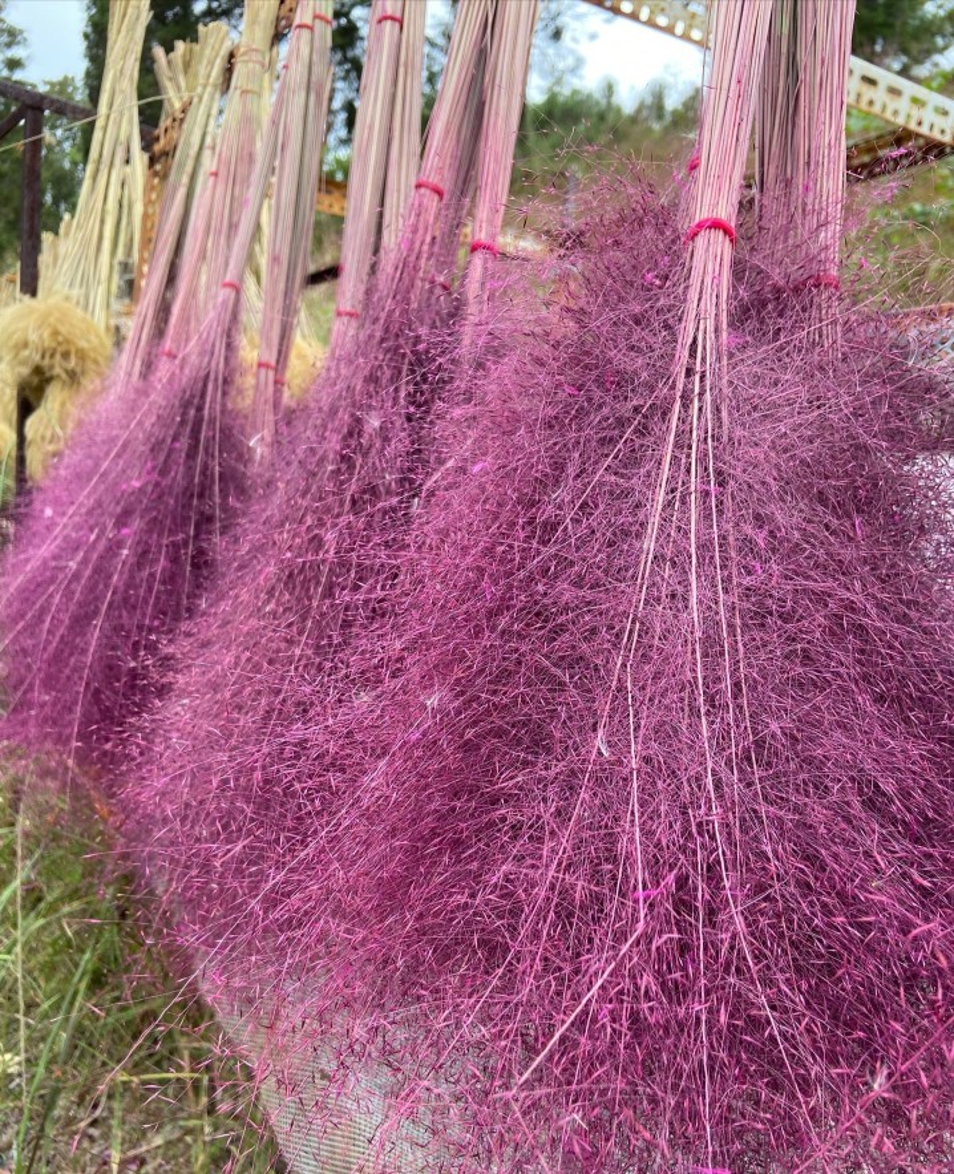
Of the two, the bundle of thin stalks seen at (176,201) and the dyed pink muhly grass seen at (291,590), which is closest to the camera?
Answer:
The dyed pink muhly grass.
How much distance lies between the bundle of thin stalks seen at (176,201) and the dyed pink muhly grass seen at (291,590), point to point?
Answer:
68.1 cm.
